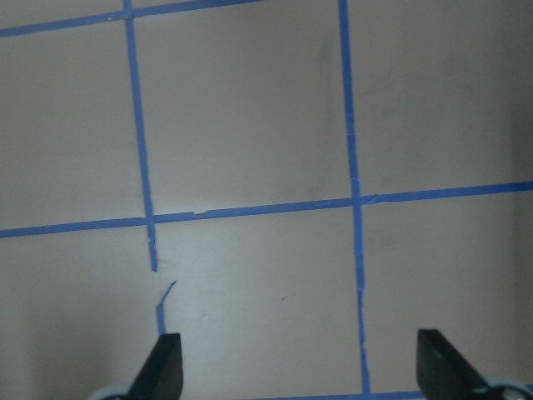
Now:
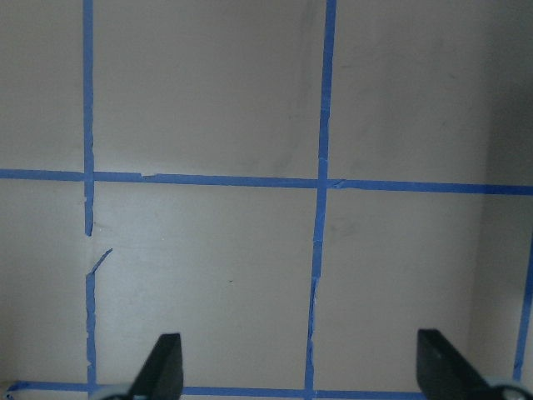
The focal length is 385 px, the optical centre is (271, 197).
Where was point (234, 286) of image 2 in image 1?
[287, 303]
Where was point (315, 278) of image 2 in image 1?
[360, 289]
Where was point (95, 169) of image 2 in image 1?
[154, 213]
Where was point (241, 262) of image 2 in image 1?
[291, 280]
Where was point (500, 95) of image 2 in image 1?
[516, 97]
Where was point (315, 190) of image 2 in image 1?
[350, 208]
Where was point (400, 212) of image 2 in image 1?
[434, 219]
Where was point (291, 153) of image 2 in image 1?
[324, 177]
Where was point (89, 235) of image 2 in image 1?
[155, 271]
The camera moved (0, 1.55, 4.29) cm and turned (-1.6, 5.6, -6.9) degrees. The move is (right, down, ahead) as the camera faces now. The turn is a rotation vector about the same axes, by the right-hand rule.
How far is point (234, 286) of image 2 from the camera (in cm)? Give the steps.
Same point in image 1: (287, 303)
Lens distortion: small
Without the rotation = (287, 303) rotated by (1.6, -5.6, 6.9) degrees = (237, 291)
Disparity in y = 291 - 286 = 5 px, too small to triangulate
Estimated depth ≈ 42.5 cm
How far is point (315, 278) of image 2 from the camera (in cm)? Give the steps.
Same point in image 1: (360, 289)
Lens distortion: small
Without the rotation = (360, 289) rotated by (1.6, -5.6, 6.9) degrees = (310, 284)
Disparity in y = 284 - 278 = 6 px, too small to triangulate
Estimated depth ≈ 42.5 cm
